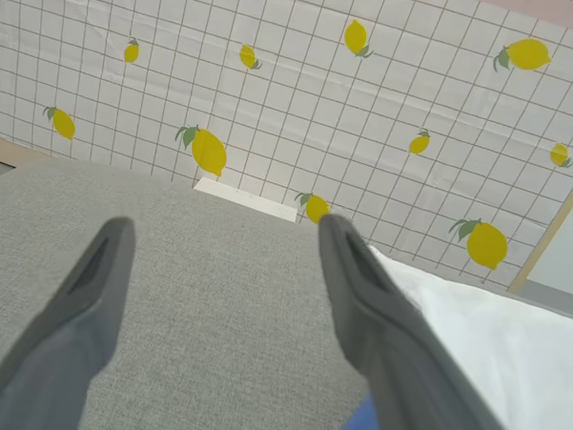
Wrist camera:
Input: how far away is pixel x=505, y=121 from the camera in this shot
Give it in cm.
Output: 87 cm
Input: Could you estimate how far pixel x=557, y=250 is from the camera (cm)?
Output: 115 cm
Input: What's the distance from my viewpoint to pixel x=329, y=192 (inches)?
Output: 38 in
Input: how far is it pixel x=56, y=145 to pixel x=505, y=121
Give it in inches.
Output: 35 in
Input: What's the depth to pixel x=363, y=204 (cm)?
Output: 97 cm
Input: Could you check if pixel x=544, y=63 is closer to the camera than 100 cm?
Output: yes
